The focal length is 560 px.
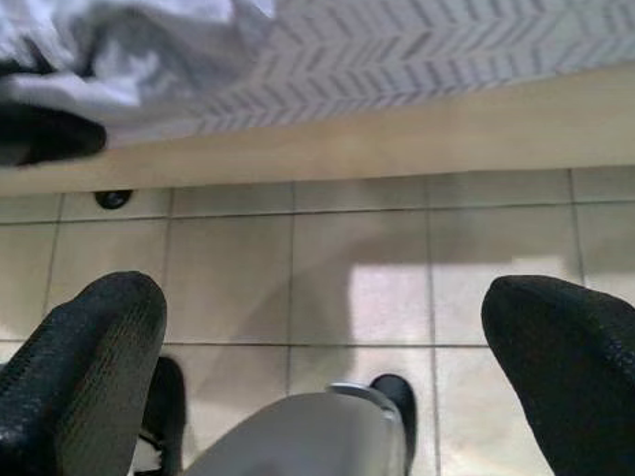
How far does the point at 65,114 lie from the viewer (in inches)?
12.00

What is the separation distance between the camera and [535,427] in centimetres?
8.8

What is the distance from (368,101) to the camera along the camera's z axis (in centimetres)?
51.8

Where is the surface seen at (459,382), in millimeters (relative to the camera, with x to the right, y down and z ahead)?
(169, 174, 669)

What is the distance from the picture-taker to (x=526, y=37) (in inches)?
17.77

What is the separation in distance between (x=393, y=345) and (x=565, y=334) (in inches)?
24.85

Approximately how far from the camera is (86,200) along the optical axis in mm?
836

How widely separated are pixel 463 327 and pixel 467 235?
119mm

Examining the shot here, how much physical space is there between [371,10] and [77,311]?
40.2 cm

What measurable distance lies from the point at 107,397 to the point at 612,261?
727 millimetres

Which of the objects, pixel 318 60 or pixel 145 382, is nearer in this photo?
pixel 145 382

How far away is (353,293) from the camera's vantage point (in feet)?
2.376

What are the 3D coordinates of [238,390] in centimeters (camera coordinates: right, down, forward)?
(-10.3, 19.9, 71.4)

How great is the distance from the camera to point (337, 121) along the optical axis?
21.43 inches

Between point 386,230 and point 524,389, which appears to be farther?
point 386,230

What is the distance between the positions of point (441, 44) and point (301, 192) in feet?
1.162

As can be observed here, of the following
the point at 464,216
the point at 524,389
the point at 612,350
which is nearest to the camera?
the point at 612,350

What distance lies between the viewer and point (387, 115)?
538 millimetres

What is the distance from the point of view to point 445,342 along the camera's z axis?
2.252 feet

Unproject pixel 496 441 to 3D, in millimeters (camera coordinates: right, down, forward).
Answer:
(206, 235, 643)

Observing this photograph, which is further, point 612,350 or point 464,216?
point 464,216

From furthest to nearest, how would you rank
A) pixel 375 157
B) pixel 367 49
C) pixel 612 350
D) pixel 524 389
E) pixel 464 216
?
1. pixel 464 216
2. pixel 375 157
3. pixel 367 49
4. pixel 524 389
5. pixel 612 350

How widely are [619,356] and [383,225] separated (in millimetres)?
677
